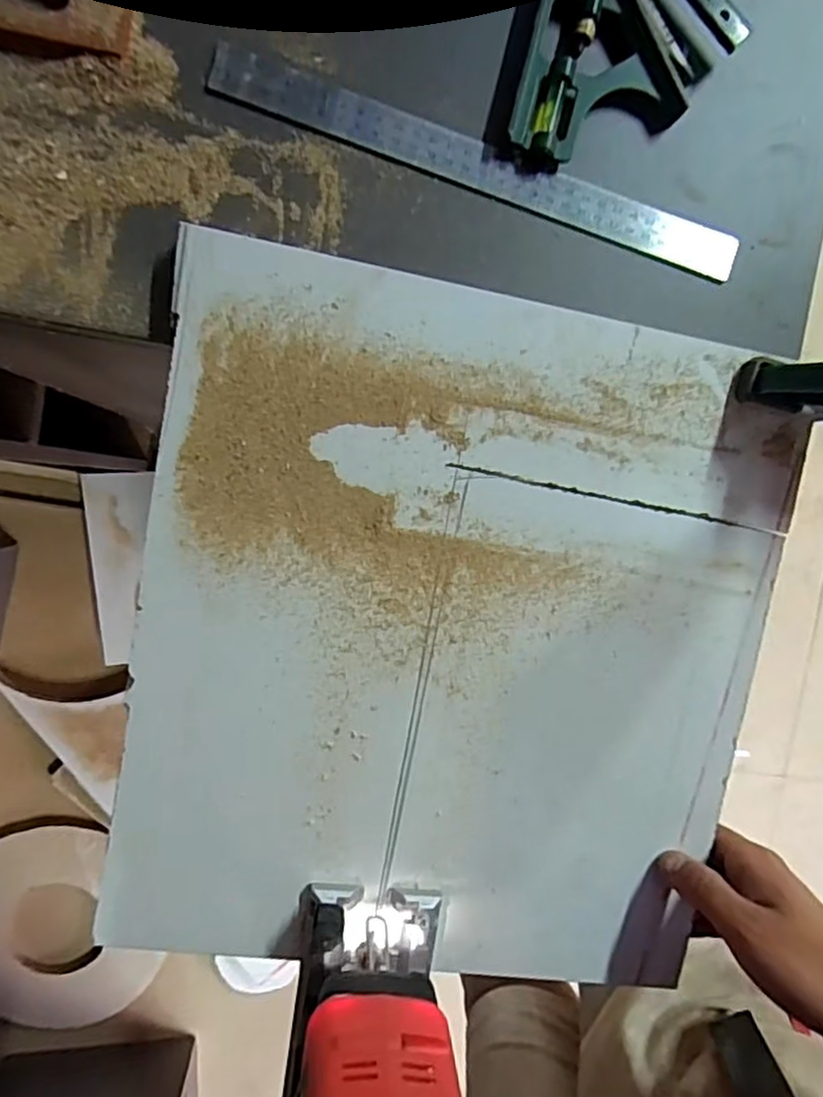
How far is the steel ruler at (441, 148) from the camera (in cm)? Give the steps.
Opposite edges: (210, 64), (732, 261)
Real size ≈ 31.2 cm
Size in the image = √((732 − 210)² + (261 − 64)²) = 558 px
Focal length ≈ 640 px
Distance = focal length × real size / size in the image = 640 × 31.2 / 558 = 35.8 cm
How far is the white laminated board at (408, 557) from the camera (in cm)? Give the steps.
Opposite edges: (518, 297), (436, 969)
Real size ≈ 38.7 cm
Size in the image = √((518 − 436)² + (969 − 297)²) = 677 px
Distance = focal length × real size / size in the image = 640 × 38.7 / 677 = 36.6 cm
